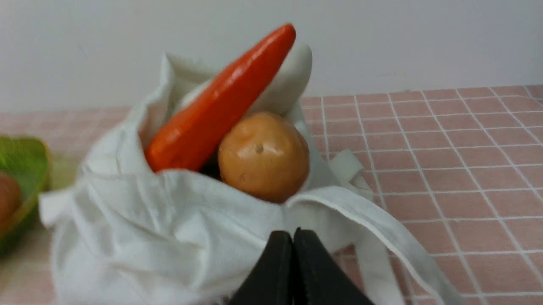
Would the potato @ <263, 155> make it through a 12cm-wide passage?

yes

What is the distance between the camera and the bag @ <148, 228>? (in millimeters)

241mm

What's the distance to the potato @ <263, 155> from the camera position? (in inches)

9.7in

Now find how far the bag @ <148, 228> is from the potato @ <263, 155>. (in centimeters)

8.5cm

